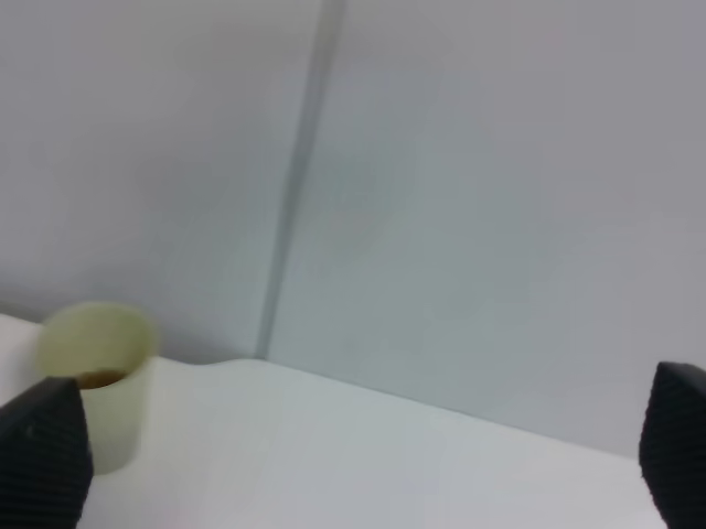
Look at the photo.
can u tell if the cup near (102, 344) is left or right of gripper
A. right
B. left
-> B. left
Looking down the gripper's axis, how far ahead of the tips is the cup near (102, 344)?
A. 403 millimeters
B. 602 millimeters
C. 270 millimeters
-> C. 270 millimeters
